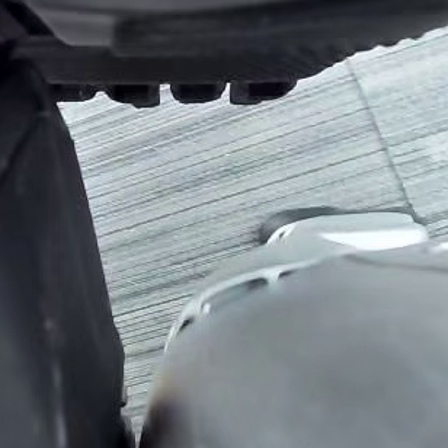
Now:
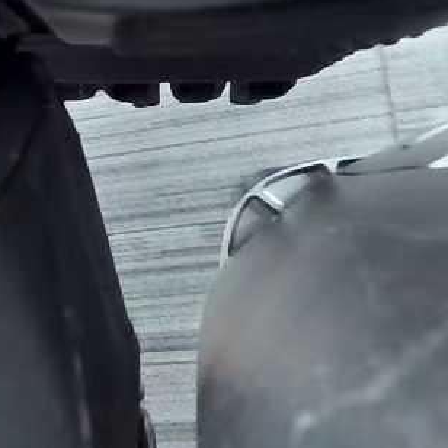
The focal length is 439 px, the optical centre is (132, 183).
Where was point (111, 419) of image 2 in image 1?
on the gripper
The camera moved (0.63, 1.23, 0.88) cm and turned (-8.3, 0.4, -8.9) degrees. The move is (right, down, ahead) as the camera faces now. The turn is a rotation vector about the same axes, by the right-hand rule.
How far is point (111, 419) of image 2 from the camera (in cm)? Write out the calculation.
Match in image 1: it moves with the camera, so can't triangulate
Depth by eye: about 7.3 cm
